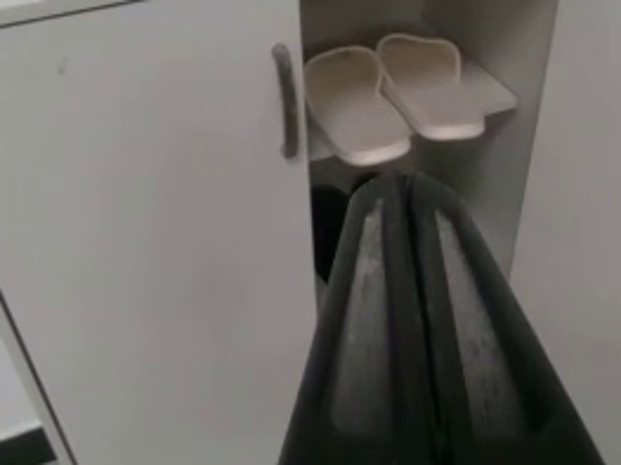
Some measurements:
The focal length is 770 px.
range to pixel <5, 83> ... 41.7 cm.
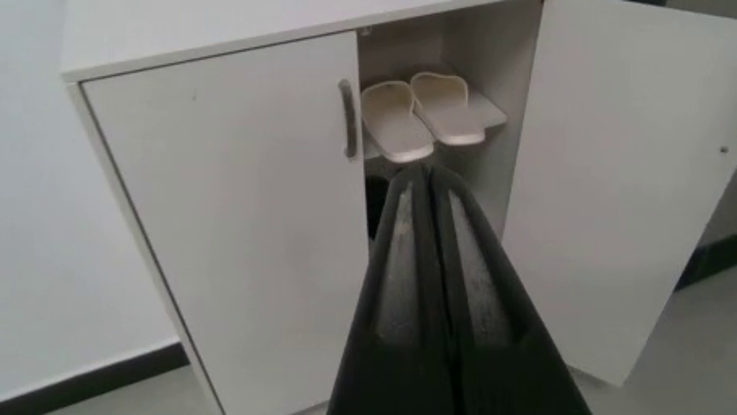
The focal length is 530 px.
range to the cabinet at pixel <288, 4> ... 46.2 cm.
